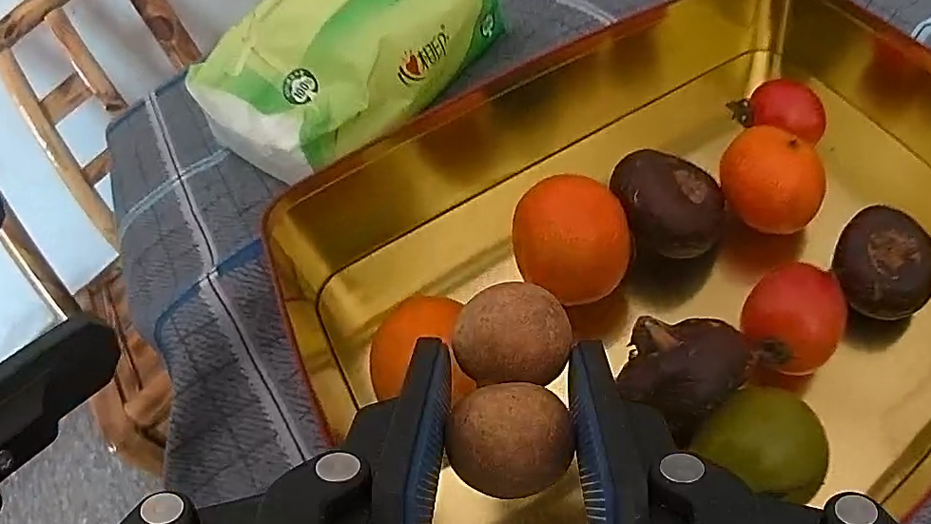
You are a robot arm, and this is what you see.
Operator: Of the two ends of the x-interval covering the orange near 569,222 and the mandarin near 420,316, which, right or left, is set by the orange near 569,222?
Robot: Right.
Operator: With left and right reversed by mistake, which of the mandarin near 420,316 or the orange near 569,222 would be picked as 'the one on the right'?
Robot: The mandarin.
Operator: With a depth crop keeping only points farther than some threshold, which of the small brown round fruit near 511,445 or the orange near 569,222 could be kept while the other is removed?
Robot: The orange.
